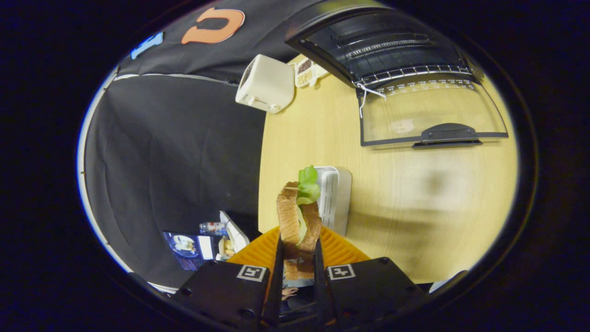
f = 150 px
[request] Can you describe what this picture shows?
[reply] A gripper with orange ribbed fingers holds brown bread with green leaves over a light wooden table, with a white toaster and an open container with a black lid further back.
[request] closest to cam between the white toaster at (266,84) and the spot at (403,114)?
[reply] the spot at (403,114)
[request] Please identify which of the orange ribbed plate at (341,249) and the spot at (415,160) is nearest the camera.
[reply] the orange ribbed plate at (341,249)
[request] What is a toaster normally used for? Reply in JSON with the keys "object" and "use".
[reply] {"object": "toaster", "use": "browning slices of bread with heat"}
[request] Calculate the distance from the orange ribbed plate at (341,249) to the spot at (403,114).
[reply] 248 millimeters
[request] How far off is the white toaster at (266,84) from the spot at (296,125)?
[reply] 166 millimeters
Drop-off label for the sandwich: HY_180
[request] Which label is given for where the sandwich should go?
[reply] The sandwich should go to HY_180.
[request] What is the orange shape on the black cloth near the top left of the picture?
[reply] A letter U
